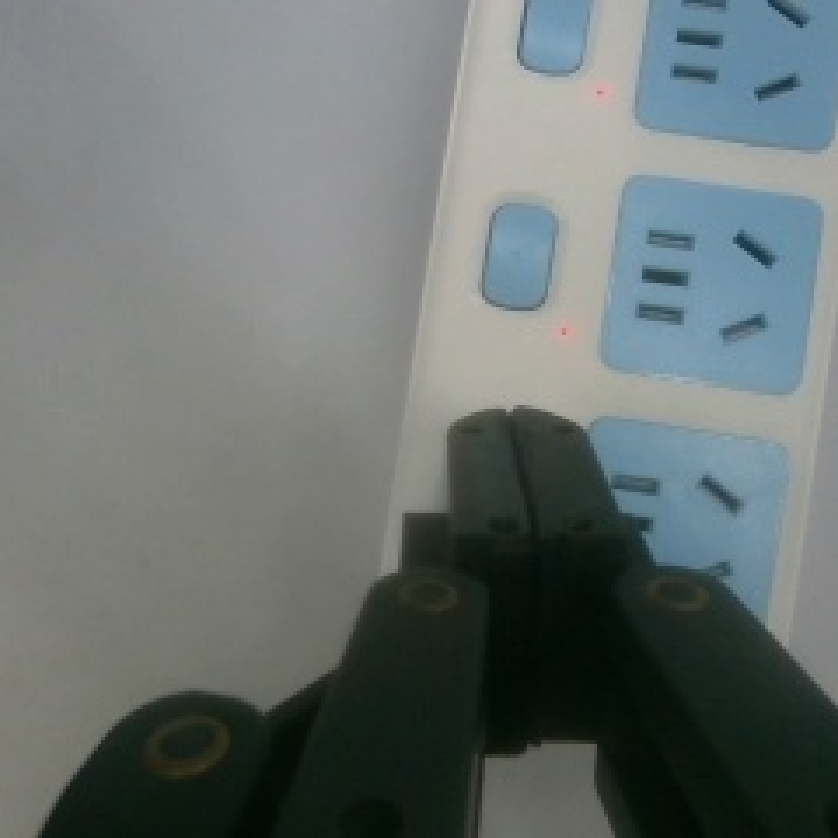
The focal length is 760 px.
1. How much jaw opening does the blue switch seen at (522,225) require? Use cm. Just the number.
1.1
2. How long is the blue switch seen at (522,225) physically? Use cm. Just the number.
1.9
3. If you stretched a string from the power strip seen at (630,295) straight to the blue switch seen at (522,225), how long would it be? Use cm. Just the number.
2.2
